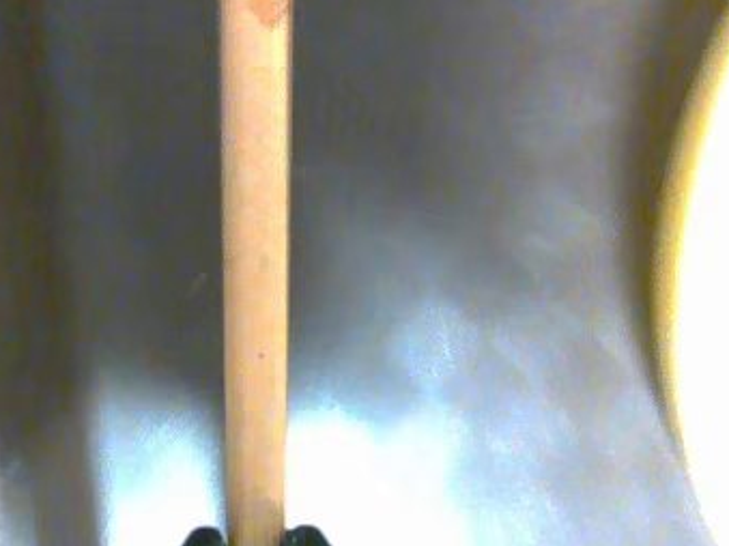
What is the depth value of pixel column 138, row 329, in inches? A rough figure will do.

4

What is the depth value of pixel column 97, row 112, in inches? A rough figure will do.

4

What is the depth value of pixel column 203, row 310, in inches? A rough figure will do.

4

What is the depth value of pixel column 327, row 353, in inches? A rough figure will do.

4

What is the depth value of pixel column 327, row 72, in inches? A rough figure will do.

4

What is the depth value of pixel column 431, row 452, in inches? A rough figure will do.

5

